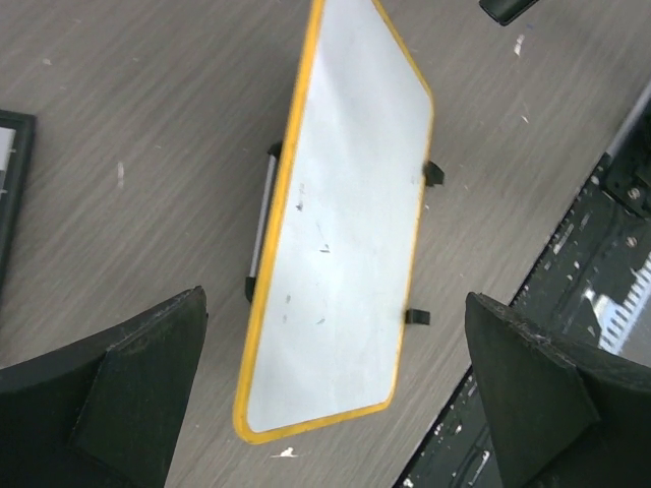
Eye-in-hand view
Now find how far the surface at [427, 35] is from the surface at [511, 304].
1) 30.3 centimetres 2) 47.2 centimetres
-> 1
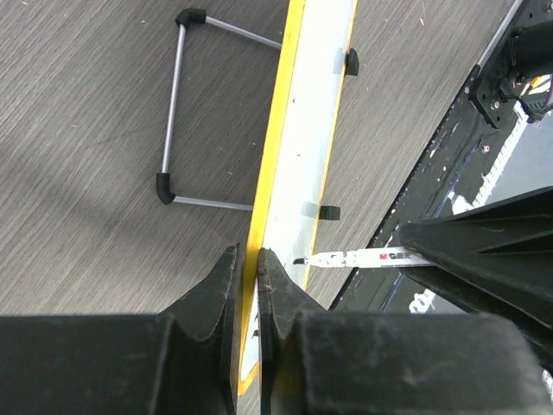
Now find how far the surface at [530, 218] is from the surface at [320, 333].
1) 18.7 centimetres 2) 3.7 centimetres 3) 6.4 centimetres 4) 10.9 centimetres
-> 1
